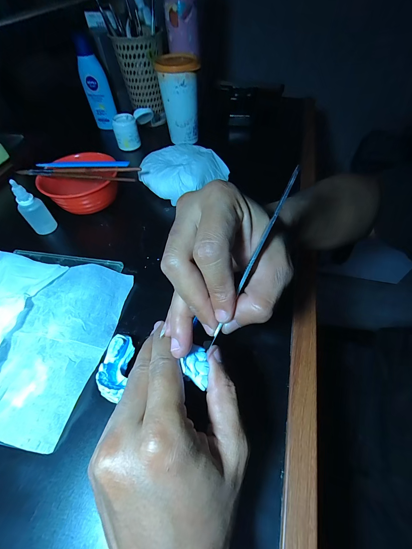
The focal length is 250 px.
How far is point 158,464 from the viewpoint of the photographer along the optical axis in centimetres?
11.2

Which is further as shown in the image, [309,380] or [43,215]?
[43,215]

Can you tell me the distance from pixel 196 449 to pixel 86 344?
6.60 inches

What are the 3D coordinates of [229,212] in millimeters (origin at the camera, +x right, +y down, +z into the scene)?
(14, -37, 150)

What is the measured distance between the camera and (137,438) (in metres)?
0.120

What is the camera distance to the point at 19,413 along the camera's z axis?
21.0 cm

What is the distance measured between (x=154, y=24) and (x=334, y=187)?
0.469 m

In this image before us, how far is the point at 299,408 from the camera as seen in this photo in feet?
0.685

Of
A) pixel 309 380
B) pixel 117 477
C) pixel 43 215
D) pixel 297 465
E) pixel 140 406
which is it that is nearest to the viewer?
pixel 117 477

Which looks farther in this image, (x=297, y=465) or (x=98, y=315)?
(x=98, y=315)

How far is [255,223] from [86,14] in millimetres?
649

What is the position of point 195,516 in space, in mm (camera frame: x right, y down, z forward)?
(-5, 116, 115)

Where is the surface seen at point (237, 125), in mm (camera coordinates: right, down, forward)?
(68, -315, 541)

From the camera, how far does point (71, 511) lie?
18.0 centimetres

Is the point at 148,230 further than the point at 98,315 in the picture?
Yes

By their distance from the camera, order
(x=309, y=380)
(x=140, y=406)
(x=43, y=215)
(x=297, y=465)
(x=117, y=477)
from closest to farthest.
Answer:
(x=117, y=477) → (x=140, y=406) → (x=297, y=465) → (x=309, y=380) → (x=43, y=215)

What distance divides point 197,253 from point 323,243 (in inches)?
8.00

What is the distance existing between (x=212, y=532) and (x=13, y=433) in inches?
7.06

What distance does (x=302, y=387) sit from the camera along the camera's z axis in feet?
0.718

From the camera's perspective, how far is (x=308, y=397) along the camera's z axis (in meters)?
0.214

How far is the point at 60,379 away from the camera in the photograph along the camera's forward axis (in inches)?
8.89

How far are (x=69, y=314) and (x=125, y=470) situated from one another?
0.190m

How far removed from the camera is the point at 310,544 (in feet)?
0.520
